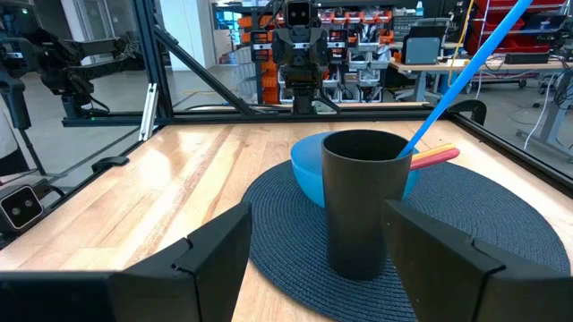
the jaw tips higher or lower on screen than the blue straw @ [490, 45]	lower
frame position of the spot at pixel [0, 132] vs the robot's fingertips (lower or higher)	higher
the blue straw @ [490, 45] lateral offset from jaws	right: 5.0 inches
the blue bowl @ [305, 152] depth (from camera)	16.9 inches
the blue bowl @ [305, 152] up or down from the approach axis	down
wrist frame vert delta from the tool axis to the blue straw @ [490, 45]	up: 2.4 inches
